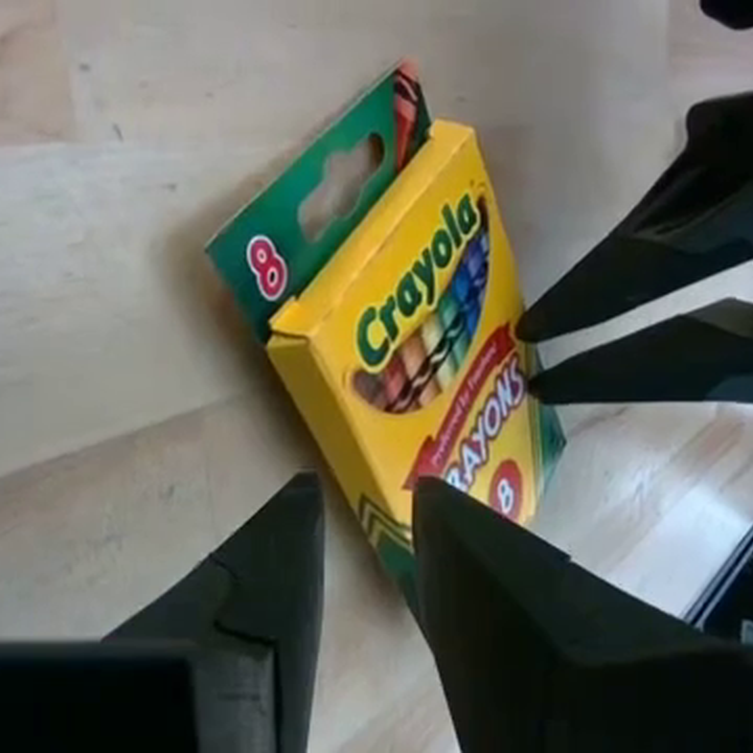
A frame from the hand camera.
Horizontally, the box at (417,344) is offset from the gripper to the right.
The up/down offset of the box at (417,344) from the tool axis, in the gripper frame, is 1.6 cm up.
